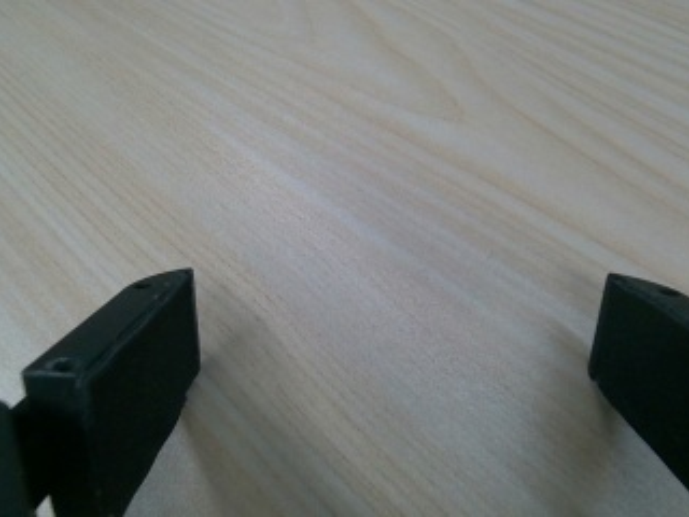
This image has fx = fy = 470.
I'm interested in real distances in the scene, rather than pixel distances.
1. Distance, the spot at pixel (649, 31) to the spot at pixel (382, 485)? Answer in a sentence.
The 3D distance between the spot at pixel (649, 31) and the spot at pixel (382, 485) comes to 166 millimeters.
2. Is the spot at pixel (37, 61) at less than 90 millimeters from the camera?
no
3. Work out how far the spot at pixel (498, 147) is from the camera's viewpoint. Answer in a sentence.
Seen from the camera, the spot at pixel (498, 147) lies at a depth of 131 millimeters.
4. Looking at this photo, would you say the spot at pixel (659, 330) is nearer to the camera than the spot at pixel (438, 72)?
yes
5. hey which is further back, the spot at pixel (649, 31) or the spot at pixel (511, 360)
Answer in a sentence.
When the spot at pixel (649, 31) and the spot at pixel (511, 360) are compared by camera distance, the farther is the spot at pixel (649, 31).
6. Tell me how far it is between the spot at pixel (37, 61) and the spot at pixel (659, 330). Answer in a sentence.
Measured in 3D, the distance from the spot at pixel (37, 61) to the spot at pixel (659, 330) is 181 millimeters.
